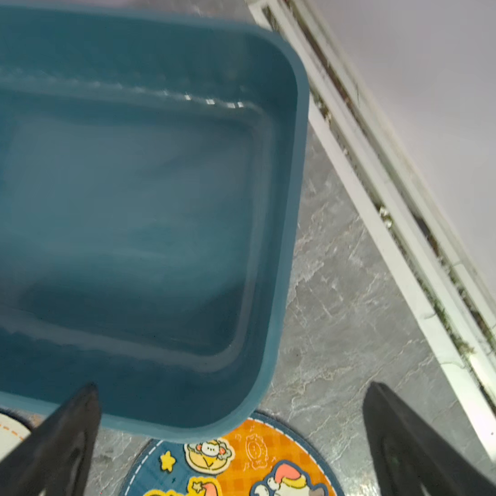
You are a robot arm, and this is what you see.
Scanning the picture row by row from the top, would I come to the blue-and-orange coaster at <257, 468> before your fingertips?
no

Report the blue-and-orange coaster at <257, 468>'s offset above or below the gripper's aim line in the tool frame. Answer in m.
down: 0.159 m

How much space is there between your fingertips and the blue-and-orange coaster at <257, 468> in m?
0.173 m

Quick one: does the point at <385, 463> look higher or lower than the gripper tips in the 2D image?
lower

